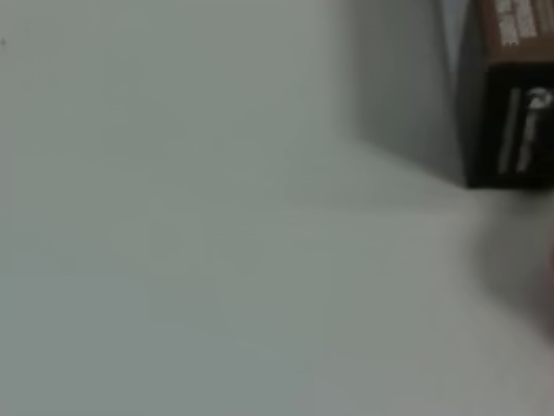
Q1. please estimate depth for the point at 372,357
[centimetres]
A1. Roughly 42.8 centimetres.

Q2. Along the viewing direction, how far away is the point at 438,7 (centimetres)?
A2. Its depth is about 53.2 centimetres.

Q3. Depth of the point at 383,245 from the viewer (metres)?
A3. Its depth is about 0.459 metres.

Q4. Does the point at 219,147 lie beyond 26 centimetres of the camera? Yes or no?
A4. Yes.

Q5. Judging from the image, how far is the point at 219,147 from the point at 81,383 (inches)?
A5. About 4.5 inches apart.

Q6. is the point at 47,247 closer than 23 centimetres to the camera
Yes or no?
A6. No.

